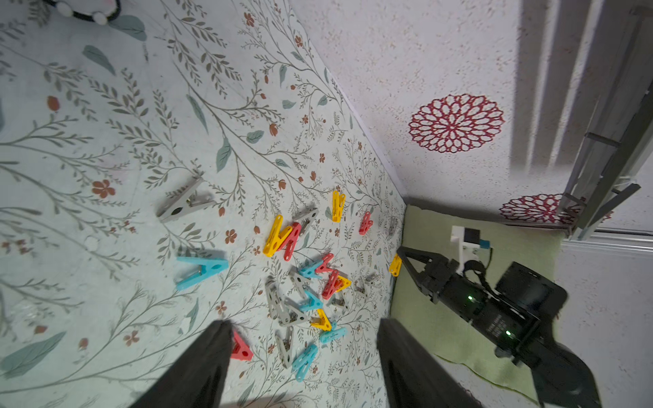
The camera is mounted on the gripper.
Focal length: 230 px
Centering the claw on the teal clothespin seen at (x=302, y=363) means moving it 0 in to the left and 12 in down.
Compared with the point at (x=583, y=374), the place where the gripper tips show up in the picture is higher.
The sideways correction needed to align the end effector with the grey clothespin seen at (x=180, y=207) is 5 in to the left.
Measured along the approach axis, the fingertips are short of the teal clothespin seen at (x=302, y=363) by 6 in.
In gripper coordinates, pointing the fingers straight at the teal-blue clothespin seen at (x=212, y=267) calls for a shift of 4 in to the left and 3 in down.
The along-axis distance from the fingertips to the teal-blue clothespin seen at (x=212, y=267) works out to 5 in.
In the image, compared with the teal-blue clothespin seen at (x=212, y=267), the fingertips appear lower.
